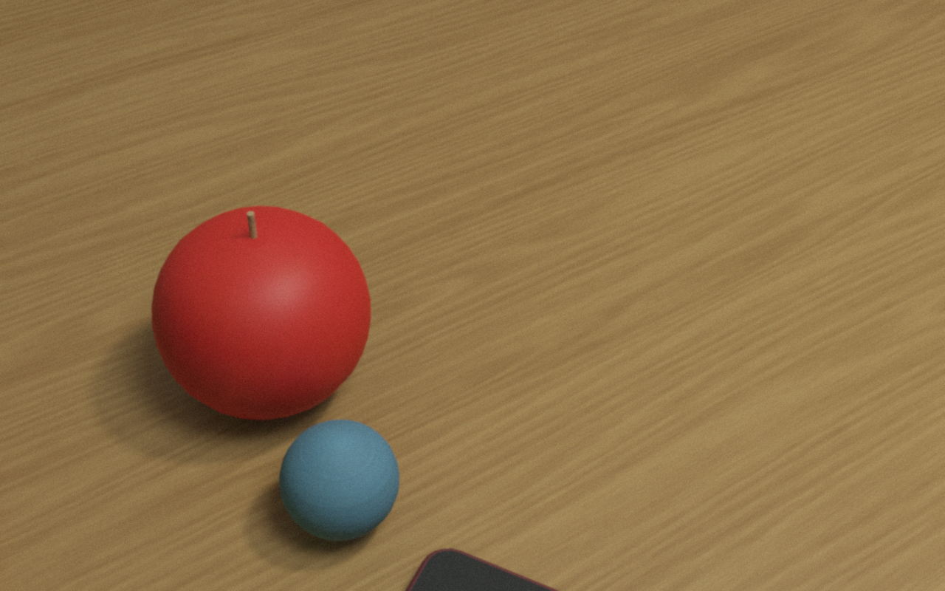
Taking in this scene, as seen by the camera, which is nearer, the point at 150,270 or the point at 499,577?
the point at 499,577

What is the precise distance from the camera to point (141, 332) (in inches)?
18.43

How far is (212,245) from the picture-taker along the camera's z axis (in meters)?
0.401

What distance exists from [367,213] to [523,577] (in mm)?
202

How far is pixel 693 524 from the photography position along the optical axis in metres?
0.409

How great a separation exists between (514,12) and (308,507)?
1.202 feet

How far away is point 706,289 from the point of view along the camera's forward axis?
49.7 centimetres

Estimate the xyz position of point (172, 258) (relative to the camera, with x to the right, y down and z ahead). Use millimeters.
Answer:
(-104, -13, 409)

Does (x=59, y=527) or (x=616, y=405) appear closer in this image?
(x=59, y=527)

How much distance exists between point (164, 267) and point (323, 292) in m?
0.059

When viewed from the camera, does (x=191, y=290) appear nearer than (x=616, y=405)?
Yes

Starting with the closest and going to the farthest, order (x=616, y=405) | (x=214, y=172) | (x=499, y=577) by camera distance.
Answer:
1. (x=499, y=577)
2. (x=616, y=405)
3. (x=214, y=172)

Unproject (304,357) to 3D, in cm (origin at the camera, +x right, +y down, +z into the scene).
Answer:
(-5.6, 2.1, 39.7)

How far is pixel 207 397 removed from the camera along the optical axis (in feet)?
1.334

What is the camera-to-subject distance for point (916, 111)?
598 millimetres

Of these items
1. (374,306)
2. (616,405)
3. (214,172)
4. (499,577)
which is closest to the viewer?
(499,577)

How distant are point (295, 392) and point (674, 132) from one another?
0.261 m

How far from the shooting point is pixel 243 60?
613mm

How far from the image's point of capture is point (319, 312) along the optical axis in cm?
39.7

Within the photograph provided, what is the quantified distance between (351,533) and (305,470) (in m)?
0.026

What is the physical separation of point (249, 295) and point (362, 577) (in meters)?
0.100

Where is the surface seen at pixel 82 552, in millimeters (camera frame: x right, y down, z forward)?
(-130, 85, 393)

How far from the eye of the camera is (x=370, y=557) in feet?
1.297
